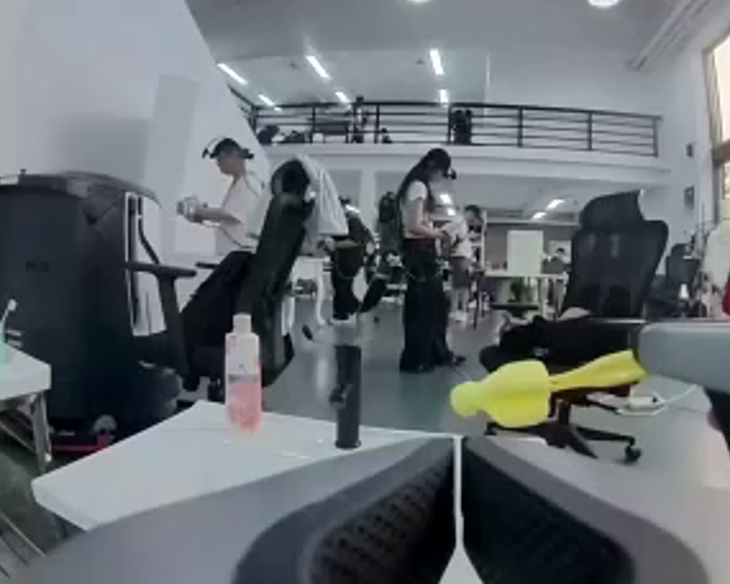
The depth of the spot at pixel 170,42 is 2.9 metres.
The spot at pixel 590,213 sits 1.5 metres from the camera.
Comparing how far the spot at pixel 203,359 and the spot at pixel 372,14 are from the camera, the nearer is the spot at pixel 203,359.
The depth of the spot at pixel 592,188 exceeds that of the spot at pixel 288,229 by 4.1 metres.
Measured from the camera, the spot at pixel 290,137 is 6.7 metres away.
